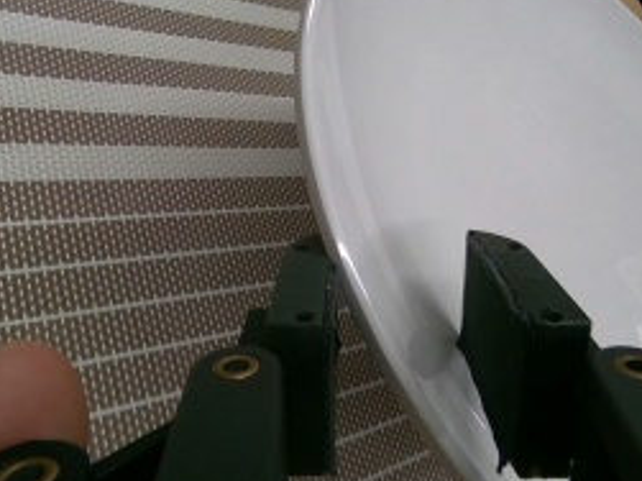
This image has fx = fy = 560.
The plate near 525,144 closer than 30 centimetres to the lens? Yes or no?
yes
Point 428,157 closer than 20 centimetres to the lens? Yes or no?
yes
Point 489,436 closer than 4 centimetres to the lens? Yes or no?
no
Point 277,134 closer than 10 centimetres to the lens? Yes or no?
no
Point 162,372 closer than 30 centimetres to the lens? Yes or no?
yes
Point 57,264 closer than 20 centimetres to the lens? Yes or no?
yes
